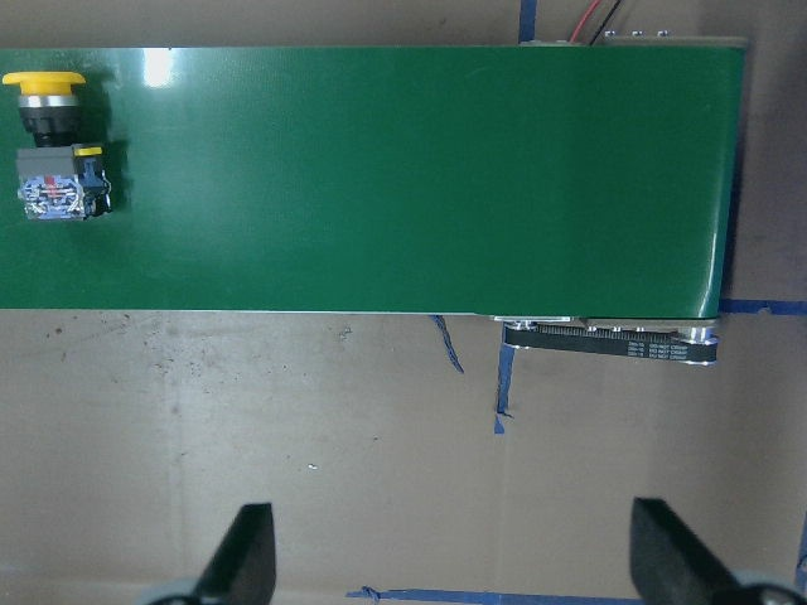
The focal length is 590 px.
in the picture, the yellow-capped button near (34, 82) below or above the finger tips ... above
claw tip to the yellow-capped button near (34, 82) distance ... 31.4 centimeters
